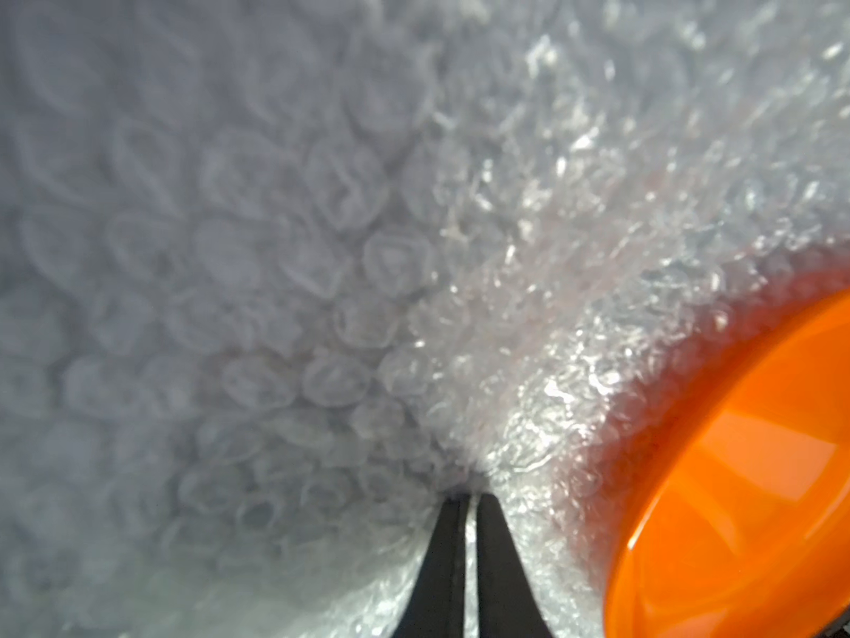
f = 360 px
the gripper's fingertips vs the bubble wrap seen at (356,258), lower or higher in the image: lower
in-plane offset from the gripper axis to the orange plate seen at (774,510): 125 mm to the right and 40 mm down
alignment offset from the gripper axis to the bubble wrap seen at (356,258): 18 mm to the left and 68 mm up
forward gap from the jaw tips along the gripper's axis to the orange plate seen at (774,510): 30 mm
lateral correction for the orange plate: 125 mm to the right
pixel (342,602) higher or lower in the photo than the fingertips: lower
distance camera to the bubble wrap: 64 mm
